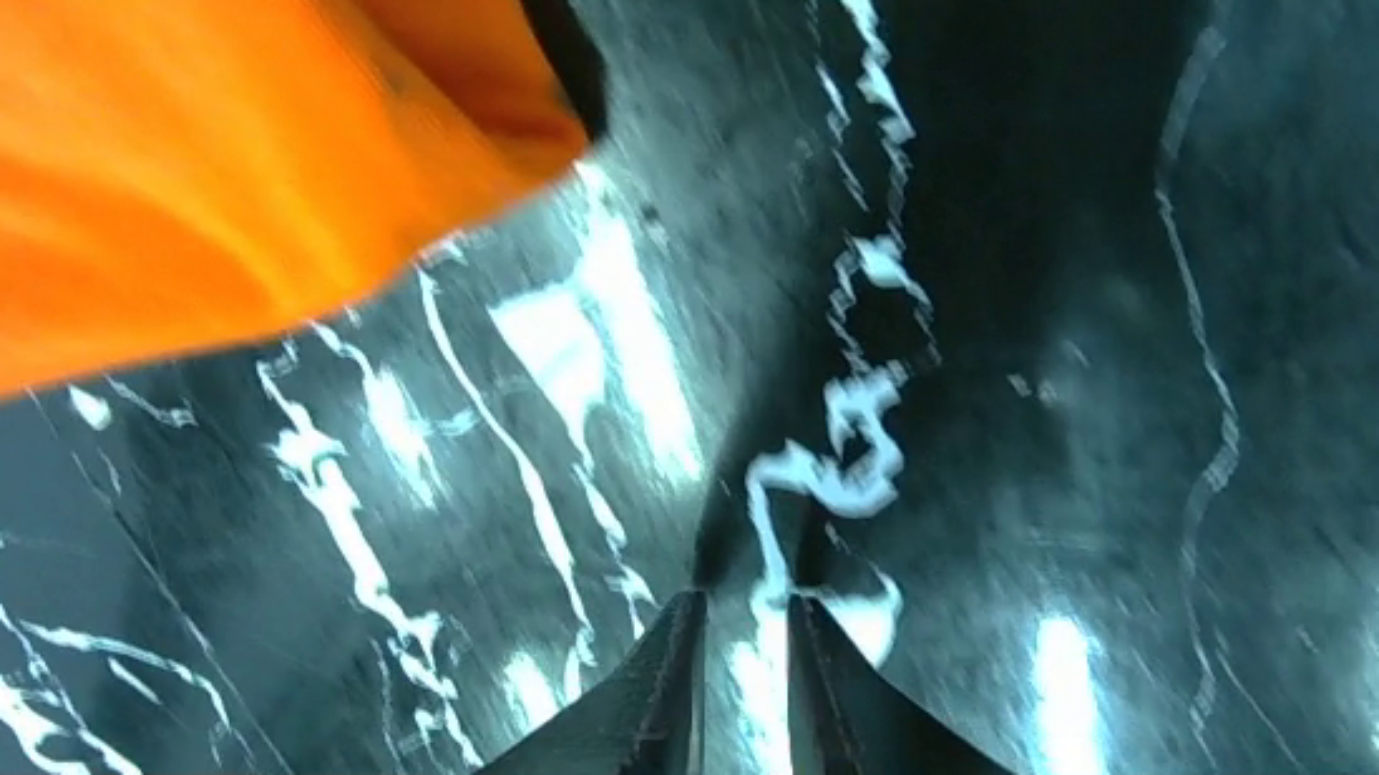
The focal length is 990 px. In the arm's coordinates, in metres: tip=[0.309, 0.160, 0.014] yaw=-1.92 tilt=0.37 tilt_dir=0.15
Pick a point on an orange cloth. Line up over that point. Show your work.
Orange cloth: pixel (227, 91)
Going straight down, the gripper lands at: (749, 598)
Error right in the image: about -0.049 m
Error up in the image: about 0.077 m
Image right, in the arm's axes = (cos(yaw), sin(yaw)) = (cos(-1.92), sin(-1.92)) = (-0.342, -0.940)
Image up, in the arm's axes = (-sin(yaw), cos(yaw)) = (0.940, -0.342)
Move = error right * image right + error up * image up = -0.049 * (-0.342, -0.940) + 0.077 * (0.940, -0.342) = (0.089, 0.020) m
New position = tip + move = (0.309, 0.160) + (0.089, 0.020) = (0.398, 0.180) m
Length of the move = sqrt(0.089^2 + 0.020^2) = 0.091 m
Lined up to begin with (within 0.02 m)? 0.091 >= 0.02, so no
